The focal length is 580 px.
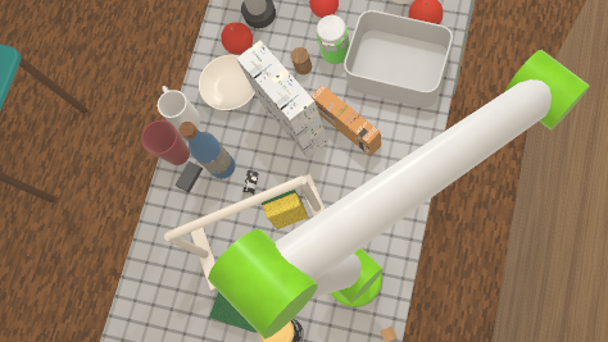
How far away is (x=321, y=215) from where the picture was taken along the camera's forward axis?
0.71 m

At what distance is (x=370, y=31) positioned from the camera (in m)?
1.39

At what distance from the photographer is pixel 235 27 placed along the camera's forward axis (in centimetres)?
137.2

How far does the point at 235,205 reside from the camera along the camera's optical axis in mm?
1072

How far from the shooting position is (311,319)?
1208 mm

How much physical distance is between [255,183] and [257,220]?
0.08 m

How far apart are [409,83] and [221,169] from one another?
470 millimetres

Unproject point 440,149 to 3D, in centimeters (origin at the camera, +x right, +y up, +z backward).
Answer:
(18.6, 2.9, -77.6)

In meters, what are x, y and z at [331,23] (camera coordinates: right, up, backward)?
(0.062, 0.323, -1.290)

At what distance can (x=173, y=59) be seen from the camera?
245.3 centimetres

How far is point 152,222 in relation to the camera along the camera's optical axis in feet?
4.37

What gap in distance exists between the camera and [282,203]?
3.599 ft

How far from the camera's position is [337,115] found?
4.086 ft

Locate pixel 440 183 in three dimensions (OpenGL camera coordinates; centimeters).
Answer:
(18.4, -1.7, -76.7)
